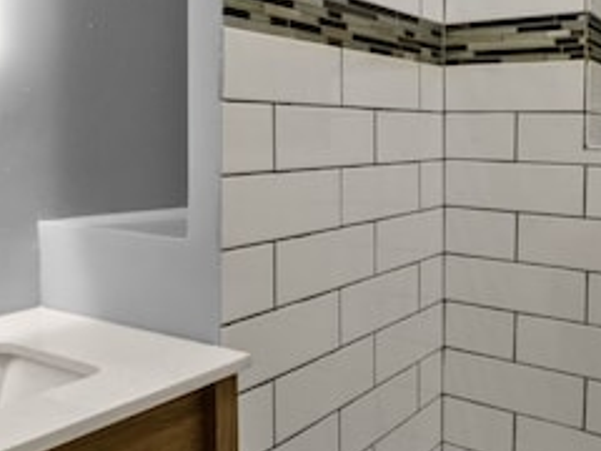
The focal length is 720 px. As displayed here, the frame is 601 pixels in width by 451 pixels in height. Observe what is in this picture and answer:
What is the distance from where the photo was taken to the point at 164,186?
1.64 meters

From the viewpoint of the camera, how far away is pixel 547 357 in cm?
160

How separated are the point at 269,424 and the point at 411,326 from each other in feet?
1.66

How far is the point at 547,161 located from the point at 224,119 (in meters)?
0.80

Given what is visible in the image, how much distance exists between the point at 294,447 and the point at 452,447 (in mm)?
643

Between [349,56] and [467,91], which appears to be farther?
[467,91]

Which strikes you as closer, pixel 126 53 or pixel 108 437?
pixel 108 437

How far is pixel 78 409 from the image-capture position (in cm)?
85

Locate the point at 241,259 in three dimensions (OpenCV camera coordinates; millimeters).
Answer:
(-92, 47, 1101)

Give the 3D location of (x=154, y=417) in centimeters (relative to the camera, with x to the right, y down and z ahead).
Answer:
(-19, 24, 95)

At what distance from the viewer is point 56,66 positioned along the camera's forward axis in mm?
1360

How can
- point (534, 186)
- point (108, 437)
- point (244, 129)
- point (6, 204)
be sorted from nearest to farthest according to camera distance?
point (108, 437), point (244, 129), point (6, 204), point (534, 186)

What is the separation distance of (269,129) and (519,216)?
2.34 ft

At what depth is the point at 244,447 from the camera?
1137 mm

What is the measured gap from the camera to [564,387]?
159 centimetres

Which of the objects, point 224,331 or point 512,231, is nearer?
point 224,331

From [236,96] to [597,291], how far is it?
2.96 feet

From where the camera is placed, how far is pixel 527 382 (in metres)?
1.63

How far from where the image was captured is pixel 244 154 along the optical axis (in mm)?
1084

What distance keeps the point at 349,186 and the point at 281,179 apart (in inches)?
8.2

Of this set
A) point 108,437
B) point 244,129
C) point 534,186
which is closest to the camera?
point 108,437

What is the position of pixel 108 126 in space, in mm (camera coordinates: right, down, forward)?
(-403, -211, 1478)

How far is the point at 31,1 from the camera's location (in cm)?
130
